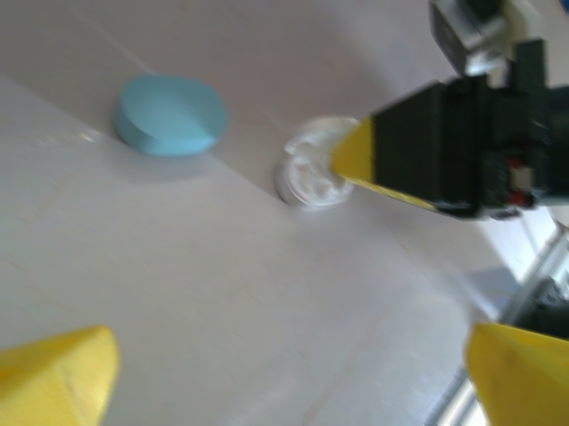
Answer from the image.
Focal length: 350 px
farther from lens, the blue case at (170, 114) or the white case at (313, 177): The white case
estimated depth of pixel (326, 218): 10.4 in
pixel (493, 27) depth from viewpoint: 6.8 in
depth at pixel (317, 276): 9.5 in
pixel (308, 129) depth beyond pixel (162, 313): 1.9 in
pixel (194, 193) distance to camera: 8.1 in
